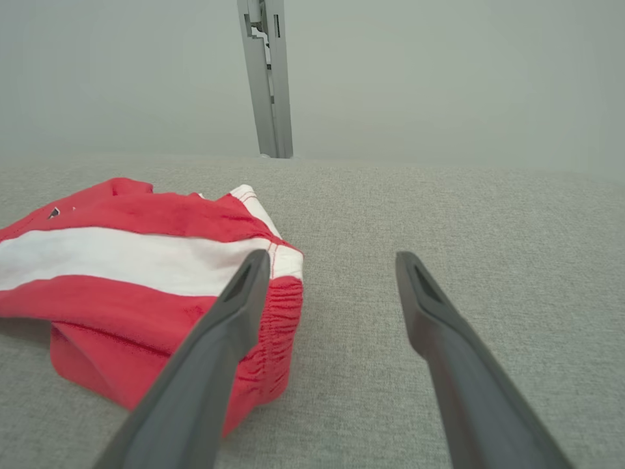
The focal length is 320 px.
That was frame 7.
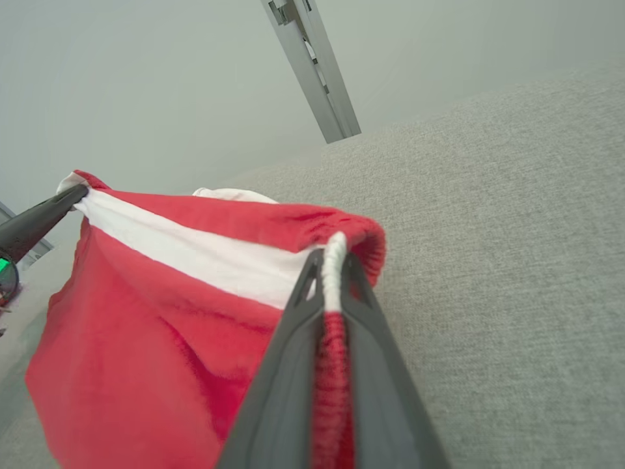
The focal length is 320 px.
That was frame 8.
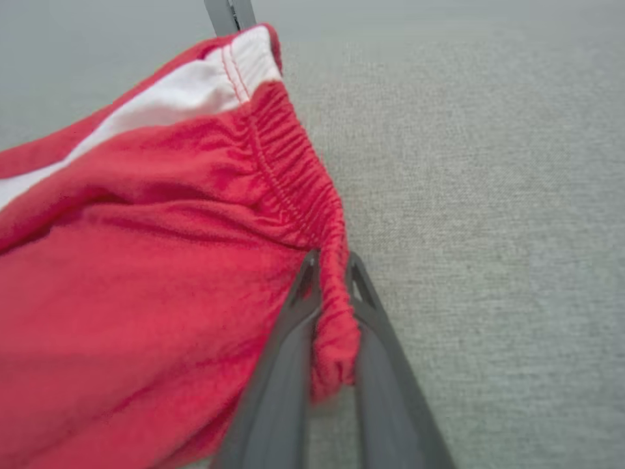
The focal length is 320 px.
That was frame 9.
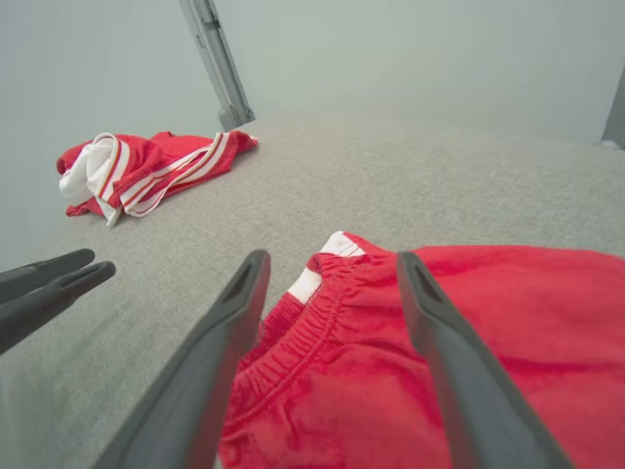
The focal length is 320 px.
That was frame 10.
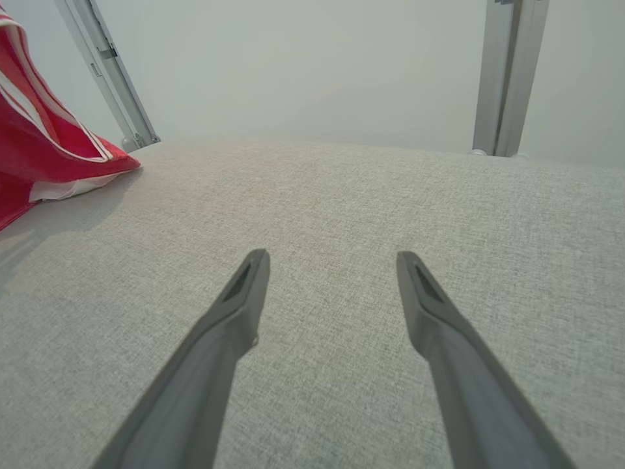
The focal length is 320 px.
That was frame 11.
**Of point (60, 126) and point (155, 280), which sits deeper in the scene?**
I'd go with point (60, 126).

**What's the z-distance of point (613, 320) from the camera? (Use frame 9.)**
Approximately 96 mm.

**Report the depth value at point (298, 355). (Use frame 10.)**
Estimated at 143 mm.

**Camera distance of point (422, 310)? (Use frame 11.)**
About 83 mm from the camera.

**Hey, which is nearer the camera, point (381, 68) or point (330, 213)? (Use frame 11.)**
Point (330, 213), by the look of it.

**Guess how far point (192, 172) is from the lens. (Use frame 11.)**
About 372 mm from the camera.

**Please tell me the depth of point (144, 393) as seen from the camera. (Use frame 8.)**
161 mm from the camera.

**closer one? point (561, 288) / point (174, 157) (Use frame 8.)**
It looks like point (561, 288) is nearer.

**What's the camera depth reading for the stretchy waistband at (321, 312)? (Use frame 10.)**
Somewhere near 154 mm.

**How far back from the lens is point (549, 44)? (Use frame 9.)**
The depth is 207 mm.

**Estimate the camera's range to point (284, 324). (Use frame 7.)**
It's 136 mm away.

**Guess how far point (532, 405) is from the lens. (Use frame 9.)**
Depth: 87 mm.

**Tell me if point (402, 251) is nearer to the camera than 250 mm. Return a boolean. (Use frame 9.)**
True

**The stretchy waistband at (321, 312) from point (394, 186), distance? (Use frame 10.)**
I'd say 162 mm.

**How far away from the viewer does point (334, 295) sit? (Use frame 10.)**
Depth: 158 mm.

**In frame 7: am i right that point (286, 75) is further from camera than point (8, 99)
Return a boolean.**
False

